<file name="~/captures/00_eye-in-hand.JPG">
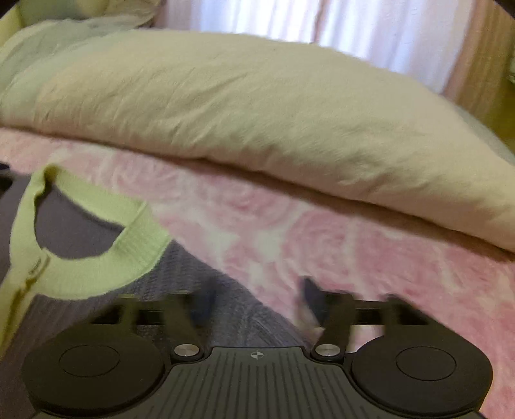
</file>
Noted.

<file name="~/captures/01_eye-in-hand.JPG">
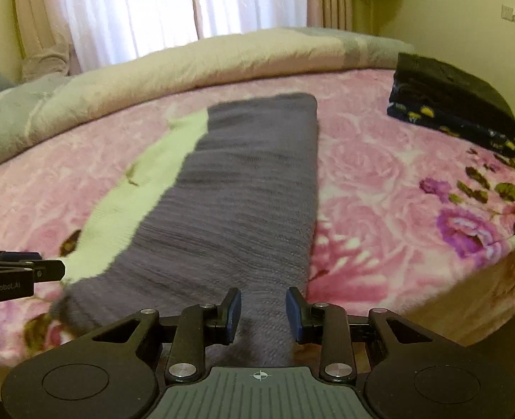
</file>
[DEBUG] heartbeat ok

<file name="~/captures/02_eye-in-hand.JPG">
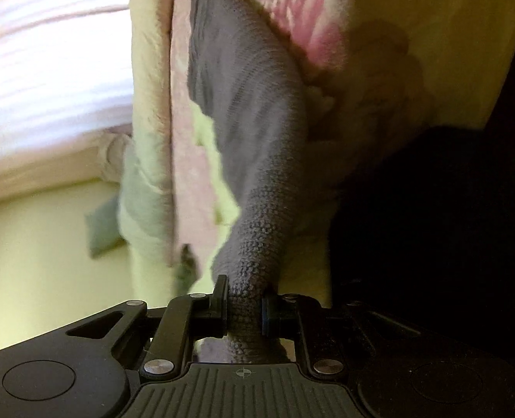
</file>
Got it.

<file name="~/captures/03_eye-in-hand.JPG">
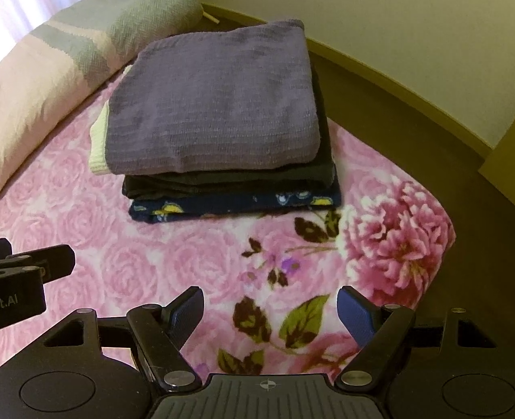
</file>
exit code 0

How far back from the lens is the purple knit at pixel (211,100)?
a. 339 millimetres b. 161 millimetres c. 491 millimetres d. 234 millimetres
a. 339 millimetres
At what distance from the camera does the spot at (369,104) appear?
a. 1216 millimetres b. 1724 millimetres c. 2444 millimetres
a. 1216 millimetres
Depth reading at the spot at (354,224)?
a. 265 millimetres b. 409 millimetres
b. 409 millimetres
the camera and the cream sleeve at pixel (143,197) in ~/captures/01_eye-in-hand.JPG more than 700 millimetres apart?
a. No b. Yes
a. No
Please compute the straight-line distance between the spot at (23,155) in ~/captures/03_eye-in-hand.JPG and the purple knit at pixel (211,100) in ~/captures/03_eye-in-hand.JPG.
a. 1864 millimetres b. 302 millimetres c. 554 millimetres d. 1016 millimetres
c. 554 millimetres
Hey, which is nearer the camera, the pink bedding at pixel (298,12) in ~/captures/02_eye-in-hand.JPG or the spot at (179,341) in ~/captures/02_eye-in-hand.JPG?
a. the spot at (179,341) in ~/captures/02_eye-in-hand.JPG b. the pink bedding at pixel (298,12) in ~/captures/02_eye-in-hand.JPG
a. the spot at (179,341) in ~/captures/02_eye-in-hand.JPG
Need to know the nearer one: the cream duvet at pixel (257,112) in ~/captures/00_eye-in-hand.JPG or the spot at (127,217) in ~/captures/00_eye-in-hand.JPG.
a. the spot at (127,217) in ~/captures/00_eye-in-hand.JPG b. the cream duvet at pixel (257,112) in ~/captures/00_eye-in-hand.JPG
a. the spot at (127,217) in ~/captures/00_eye-in-hand.JPG
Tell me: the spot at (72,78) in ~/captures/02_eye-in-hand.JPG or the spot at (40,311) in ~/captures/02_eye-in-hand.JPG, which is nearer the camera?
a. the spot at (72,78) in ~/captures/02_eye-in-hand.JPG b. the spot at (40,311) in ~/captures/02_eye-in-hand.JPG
b. the spot at (40,311) in ~/captures/02_eye-in-hand.JPG
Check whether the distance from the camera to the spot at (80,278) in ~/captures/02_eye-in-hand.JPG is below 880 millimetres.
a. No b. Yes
a. No
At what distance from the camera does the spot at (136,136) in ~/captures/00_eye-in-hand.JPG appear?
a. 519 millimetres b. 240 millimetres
b. 240 millimetres
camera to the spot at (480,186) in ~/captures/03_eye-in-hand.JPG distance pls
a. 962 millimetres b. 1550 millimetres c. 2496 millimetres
a. 962 millimetres
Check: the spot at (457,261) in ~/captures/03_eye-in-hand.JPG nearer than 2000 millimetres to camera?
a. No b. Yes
b. Yes
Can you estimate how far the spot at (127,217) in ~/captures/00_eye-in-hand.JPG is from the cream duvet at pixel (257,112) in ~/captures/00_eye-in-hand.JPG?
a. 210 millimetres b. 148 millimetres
b. 148 millimetres
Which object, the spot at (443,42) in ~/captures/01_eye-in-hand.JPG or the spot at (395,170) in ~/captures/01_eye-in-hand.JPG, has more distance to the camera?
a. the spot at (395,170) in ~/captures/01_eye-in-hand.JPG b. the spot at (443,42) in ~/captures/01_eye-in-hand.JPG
b. the spot at (443,42) in ~/captures/01_eye-in-hand.JPG
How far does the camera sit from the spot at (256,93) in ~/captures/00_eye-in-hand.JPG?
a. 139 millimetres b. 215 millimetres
b. 215 millimetres
